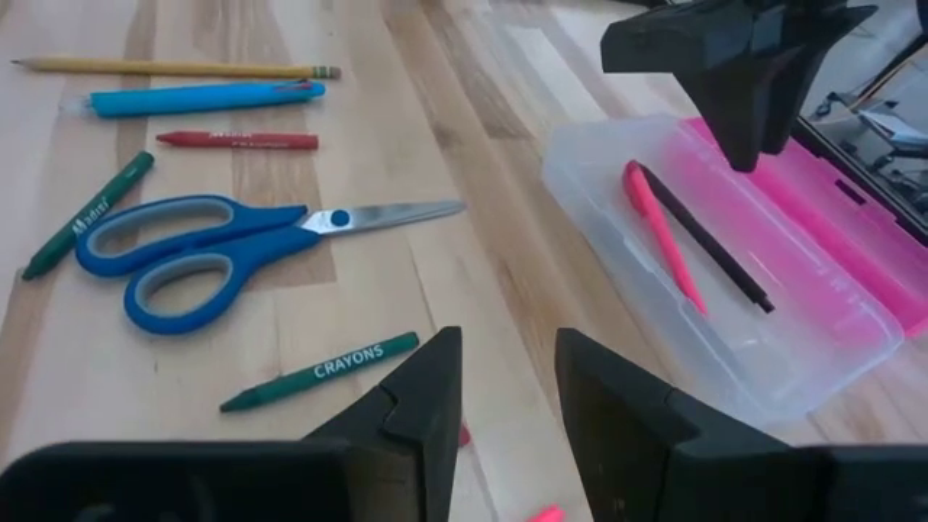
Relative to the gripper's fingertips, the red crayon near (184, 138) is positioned seventeen centimetres left, three centimetres up and eighteen centimetres forward.
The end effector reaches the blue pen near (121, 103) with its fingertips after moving twenty-one centimetres left, five centimetres up and nineteen centimetres forward.
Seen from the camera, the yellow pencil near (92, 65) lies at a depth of twenty-nine centimetres.
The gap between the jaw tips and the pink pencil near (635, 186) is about twenty-seven centimetres.
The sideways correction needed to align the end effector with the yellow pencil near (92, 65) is twenty-four centimetres left.
